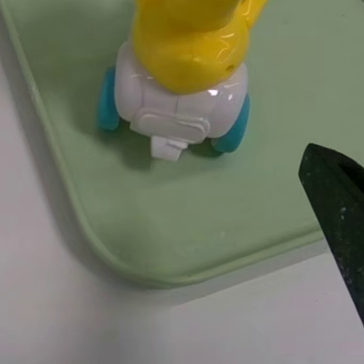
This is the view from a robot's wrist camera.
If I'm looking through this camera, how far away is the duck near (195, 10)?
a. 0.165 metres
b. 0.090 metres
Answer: a
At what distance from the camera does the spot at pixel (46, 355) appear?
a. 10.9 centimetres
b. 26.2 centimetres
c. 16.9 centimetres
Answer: c
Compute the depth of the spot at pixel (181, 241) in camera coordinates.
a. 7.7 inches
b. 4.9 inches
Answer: a
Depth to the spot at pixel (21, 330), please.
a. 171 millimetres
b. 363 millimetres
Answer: a
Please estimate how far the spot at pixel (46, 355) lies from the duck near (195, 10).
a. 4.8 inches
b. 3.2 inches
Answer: a
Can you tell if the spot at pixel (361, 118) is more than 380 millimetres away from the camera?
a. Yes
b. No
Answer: b
